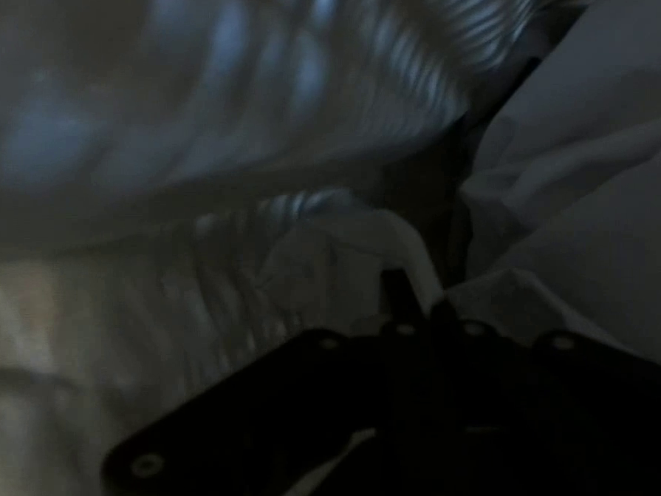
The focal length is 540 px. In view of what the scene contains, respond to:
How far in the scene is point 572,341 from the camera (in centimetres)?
12.2

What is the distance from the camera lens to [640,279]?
0.179 metres

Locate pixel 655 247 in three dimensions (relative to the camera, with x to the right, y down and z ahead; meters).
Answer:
(0.105, 0.000, 0.180)

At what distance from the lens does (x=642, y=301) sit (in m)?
0.177

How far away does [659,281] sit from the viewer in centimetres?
17.6

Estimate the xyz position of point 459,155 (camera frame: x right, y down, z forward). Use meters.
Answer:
(0.064, -0.046, 0.275)

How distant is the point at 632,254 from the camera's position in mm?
183

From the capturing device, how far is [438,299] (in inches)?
5.86

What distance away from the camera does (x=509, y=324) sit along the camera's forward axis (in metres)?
0.180

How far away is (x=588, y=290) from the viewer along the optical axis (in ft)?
0.604

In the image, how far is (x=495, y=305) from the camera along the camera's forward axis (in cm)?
18.3
